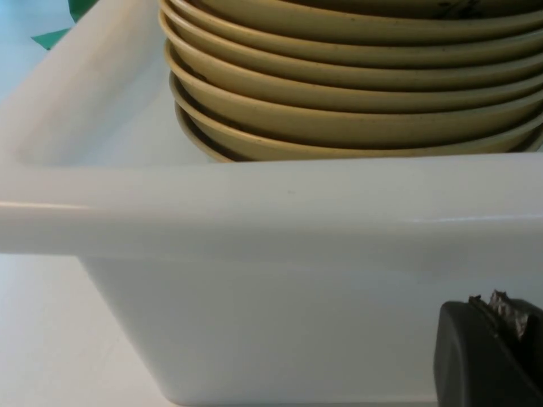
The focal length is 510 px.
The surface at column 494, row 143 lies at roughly 8.4 inches from the camera.
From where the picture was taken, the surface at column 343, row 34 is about 7.2 inches away.
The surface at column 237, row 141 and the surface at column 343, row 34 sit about 2.5 inches from each other.
